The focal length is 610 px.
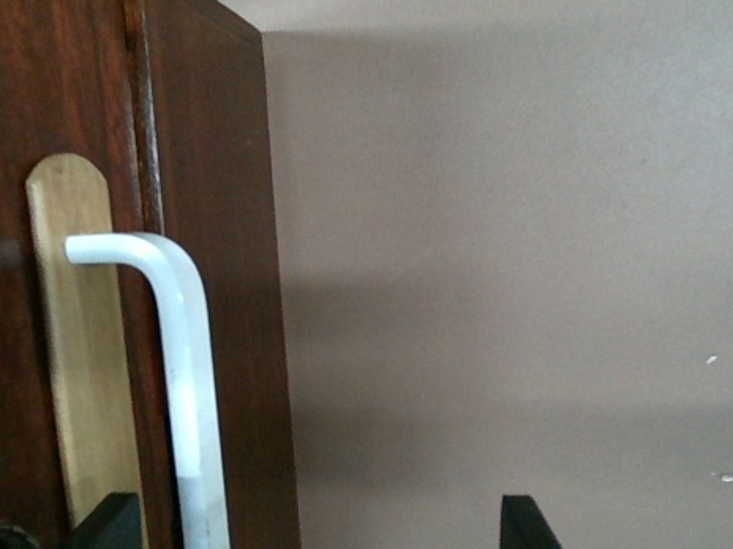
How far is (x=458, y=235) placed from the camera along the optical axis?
28.7 centimetres

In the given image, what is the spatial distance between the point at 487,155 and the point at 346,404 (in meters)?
0.139

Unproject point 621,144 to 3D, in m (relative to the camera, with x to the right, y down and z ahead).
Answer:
(0.110, -0.056, 0.267)

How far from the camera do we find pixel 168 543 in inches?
7.22

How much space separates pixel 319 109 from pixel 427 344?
12.4 cm

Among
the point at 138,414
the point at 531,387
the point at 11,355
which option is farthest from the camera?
the point at 531,387

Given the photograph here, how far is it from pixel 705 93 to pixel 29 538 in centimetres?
28.5

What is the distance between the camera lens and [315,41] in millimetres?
292

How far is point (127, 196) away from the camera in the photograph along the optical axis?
184 mm

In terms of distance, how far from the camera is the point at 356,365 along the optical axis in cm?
30.5

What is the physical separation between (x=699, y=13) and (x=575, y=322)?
13.8 centimetres

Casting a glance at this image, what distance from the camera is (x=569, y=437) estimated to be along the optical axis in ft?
0.935

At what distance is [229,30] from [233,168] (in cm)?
5.9

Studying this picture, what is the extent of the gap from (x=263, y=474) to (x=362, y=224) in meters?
0.125

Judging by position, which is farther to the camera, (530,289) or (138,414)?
(530,289)

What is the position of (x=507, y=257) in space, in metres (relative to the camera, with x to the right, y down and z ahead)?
(0.065, -0.007, 0.283)

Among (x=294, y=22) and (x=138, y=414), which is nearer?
(x=138, y=414)

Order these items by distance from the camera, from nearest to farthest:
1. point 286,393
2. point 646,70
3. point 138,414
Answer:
point 138,414 → point 646,70 → point 286,393

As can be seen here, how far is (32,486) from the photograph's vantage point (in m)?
0.142

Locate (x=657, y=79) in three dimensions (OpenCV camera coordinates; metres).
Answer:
(0.123, -0.082, 0.261)

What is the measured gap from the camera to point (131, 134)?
7.41 inches

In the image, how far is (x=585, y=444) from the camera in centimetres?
28.4

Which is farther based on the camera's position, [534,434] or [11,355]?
[534,434]
